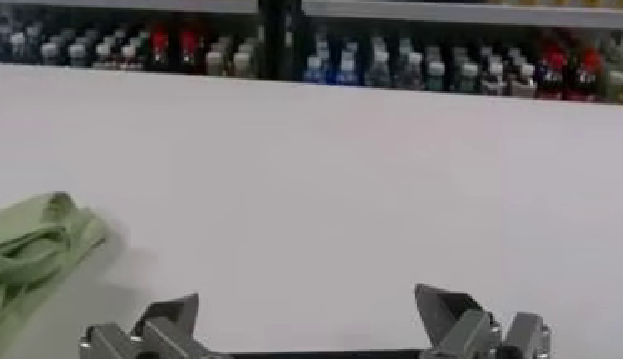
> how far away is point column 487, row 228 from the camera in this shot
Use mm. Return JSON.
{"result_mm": 409}
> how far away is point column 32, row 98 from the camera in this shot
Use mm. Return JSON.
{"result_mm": 571}
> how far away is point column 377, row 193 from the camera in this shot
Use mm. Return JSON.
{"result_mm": 444}
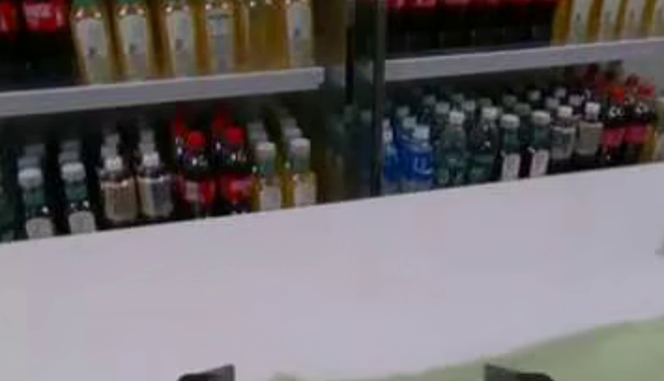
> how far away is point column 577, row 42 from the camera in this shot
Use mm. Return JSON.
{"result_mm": 1368}
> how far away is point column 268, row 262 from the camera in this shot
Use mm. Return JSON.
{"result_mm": 425}
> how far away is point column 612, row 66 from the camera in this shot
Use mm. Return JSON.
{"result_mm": 1707}
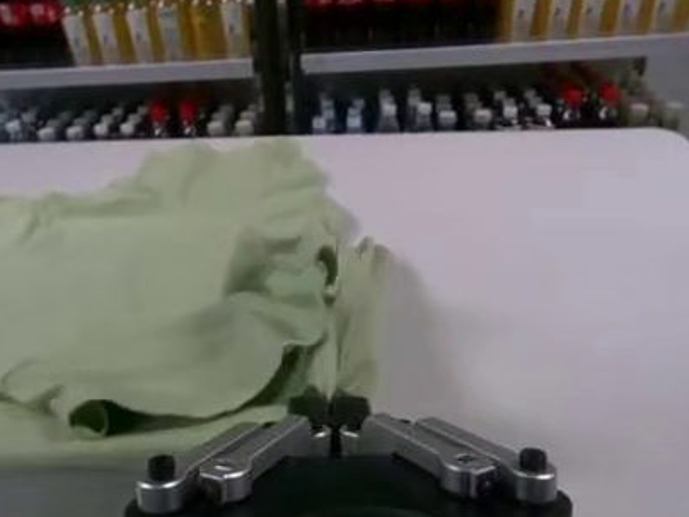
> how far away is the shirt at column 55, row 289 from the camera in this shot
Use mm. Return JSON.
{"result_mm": 352}
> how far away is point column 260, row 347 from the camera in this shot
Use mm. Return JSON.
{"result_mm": 272}
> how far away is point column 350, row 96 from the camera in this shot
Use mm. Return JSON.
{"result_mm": 1500}
